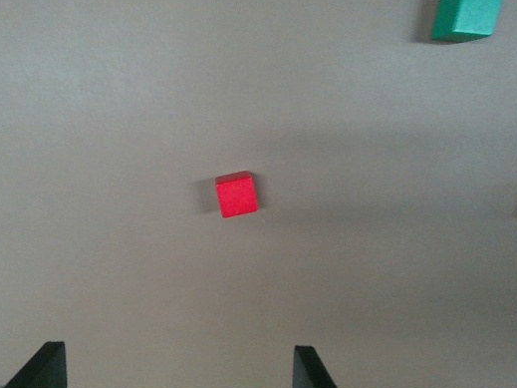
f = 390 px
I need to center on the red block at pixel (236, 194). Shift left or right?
right
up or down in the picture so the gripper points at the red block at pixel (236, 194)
up
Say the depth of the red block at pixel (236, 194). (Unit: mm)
524
